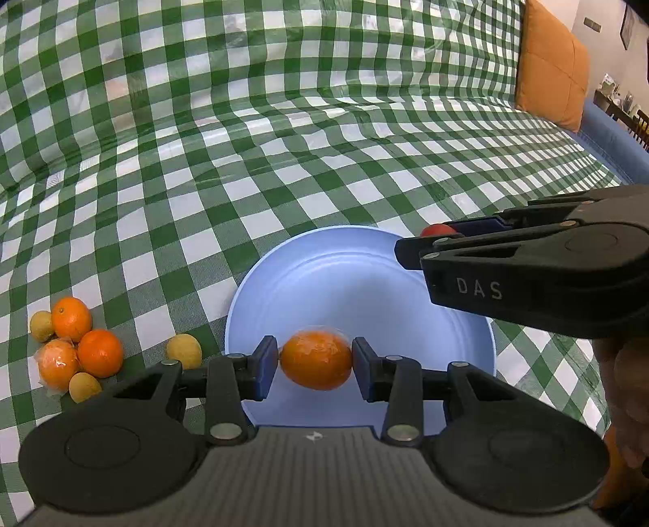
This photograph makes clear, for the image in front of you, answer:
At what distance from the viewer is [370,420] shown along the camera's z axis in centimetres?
18.4

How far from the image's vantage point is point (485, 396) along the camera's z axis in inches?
2.89

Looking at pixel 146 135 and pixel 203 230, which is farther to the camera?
pixel 146 135

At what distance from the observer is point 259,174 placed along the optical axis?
0.322 metres

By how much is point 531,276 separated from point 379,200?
26.6 centimetres

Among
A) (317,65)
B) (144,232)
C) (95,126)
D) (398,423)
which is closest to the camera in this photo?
(398,423)

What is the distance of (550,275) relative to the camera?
0.060m

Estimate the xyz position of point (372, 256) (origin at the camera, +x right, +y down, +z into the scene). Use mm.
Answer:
(49, -13, 259)

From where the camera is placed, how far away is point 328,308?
9.14 inches

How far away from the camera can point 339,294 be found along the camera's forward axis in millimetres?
240

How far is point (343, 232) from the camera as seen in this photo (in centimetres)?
25.4

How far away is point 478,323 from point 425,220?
0.457 feet

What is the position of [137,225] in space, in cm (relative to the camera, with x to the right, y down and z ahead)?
(-17.9, -4.5, 26.3)

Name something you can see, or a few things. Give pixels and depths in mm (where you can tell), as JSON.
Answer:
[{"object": "plastic-wrapped orange", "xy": [316, 365], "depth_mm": 127}, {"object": "blue plate", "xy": [324, 283], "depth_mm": 243}, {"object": "orange cushion", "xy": [551, 65]}]

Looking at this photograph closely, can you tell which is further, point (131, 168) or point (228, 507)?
point (131, 168)

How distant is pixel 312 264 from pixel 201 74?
33.8 centimetres

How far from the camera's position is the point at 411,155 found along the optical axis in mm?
385

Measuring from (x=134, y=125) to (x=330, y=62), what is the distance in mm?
337
